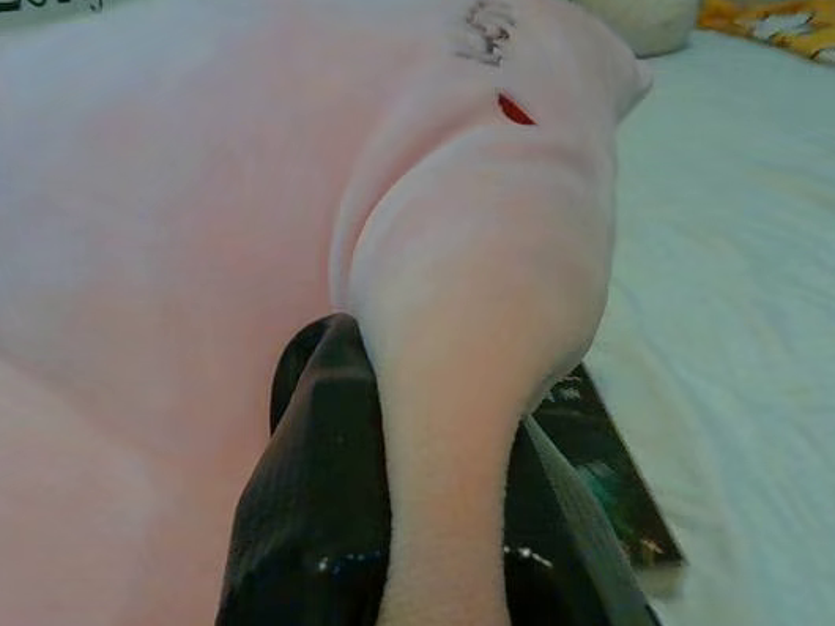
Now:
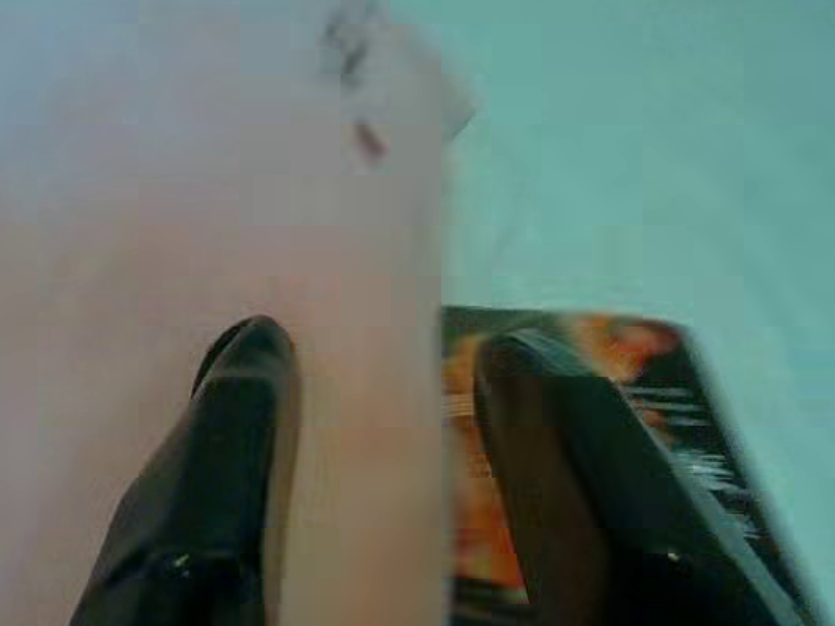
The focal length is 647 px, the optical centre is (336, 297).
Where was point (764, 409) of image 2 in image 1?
[619, 354]
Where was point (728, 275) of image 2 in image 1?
[609, 289]
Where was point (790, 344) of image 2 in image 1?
[644, 319]
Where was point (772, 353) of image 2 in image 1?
[630, 326]
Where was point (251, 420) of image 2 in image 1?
on the gripper
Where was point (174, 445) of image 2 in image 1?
on the gripper
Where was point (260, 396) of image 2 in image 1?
on the gripper
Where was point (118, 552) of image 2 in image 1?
on the gripper
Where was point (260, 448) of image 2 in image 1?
on the gripper
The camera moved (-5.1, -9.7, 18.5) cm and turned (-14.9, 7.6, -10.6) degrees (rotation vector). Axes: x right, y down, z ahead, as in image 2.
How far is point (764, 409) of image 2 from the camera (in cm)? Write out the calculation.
In image 1: (619, 354)
Lens distortion: small
With the camera's turn undone = (619, 354) rotated by (14.9, -7.6, 10.6) degrees = (523, 228)
Shift in x = 523 - 764 = -241 px
Pixels from centre = 523 - 336 = 187 px
Depth = (focal length * move right - pixels from centre * move ahead) / shift = (647 * (-5.1) - 187 * 18.5) / (-241) = (-3299.7 - 3459.5) / (-241) = -6759.2 / (-241) = 28.0 cm
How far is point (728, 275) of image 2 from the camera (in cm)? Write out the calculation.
In image 1: (609, 289)
Lens distortion: small
With the camera's turn undone = (609, 289) rotated by (14.9, -7.6, 10.6) degrees = (531, 164)
Shift in x = 531 - 728 = -197 px
Pixels from centre = 531 - 336 = 195 px
Depth = (focal length * move right - pixels from centre * move ahead) / shift = (647 * (-5.1) - 195 * 18.5) / (-197) = (-3299.7 - 3607.5) / (-197) = -6907.2 / (-197) = 35.1 cm
